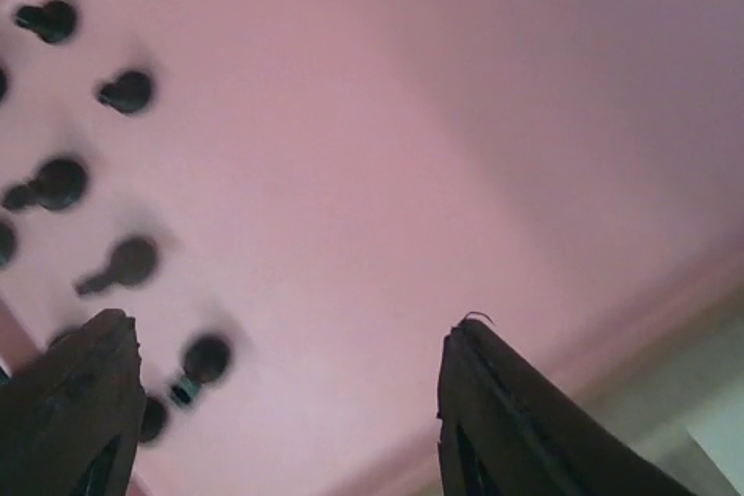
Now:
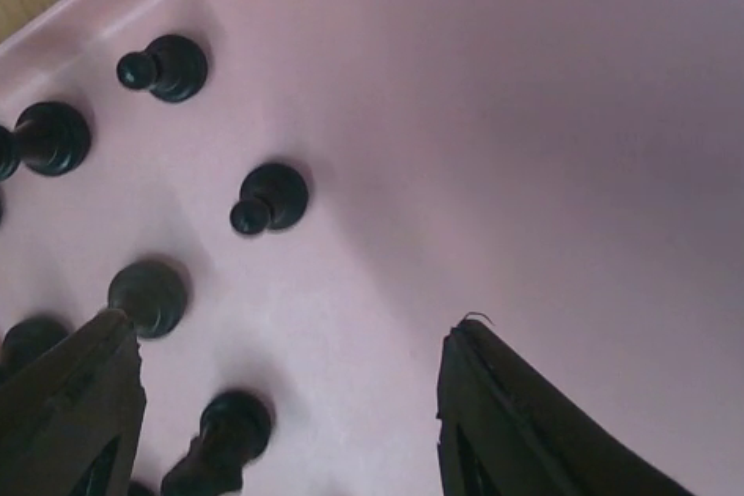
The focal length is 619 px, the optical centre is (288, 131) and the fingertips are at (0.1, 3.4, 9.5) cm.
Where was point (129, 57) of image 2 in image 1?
[24, 9]
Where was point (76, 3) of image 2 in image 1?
out of view
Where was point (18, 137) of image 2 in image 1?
out of view
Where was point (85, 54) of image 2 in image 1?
out of view
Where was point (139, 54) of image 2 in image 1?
[30, 7]
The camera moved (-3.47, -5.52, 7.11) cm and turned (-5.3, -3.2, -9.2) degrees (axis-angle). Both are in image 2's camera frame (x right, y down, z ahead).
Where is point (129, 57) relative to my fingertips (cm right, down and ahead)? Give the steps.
Match in image 1: (24, 9)
Lens distortion: small
Without the rotation = (24, 9) rotated by (5.3, 3.2, 9.2) degrees = (85, -87)
Parallax in y = -87 - 57 = -144 px
Pixels from centre = -87 - 131 = -218 px
Depth = (focal length × move down - pixels from centre × move ahead) / parallax = (619 × (-5.52) - (-218) × 7.11) / (-144) = (-3416.88 - (-1549.98)) / (-144) = -1866.9 / (-144) = 13.0 cm
Right of the camera = (x - centre x) × depth / focal length = (129 - 288) × 13.0 / 619 = -3.3 cm
Down from the camera = (y - centre y) × depth / focal length = (57 - 131) × 13.0 / 619 = -1.6 cm
From the fingertips = (right, down, depth) - fingertips = (-3.3, -1.6, 13.0) - (0.1, 3.4, 9.5) = (-3.4, -5.0, 3.5) cm
Between the fingers? no
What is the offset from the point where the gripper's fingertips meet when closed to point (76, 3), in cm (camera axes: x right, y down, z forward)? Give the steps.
Match in image 1: out of view, so can't triangulate
Estimated depth ≈ 13.8 cm
Right of the camera = (x - centre x) × depth / focal length = (76 - 288) × 13.8 / 619 = -4.7 cm
Down from the camera = (y - centre y) × depth / focal length = (3 - 131) × 13.8 / 619 = -2.9 cm
From the fingertips = (right, down, depth) - fingertips = (-4.7, -2.9, 13.8) - (0.1, 3.4, 9.5) = (-4.8, -6.3, 4.3) cm
Between the fingers? no
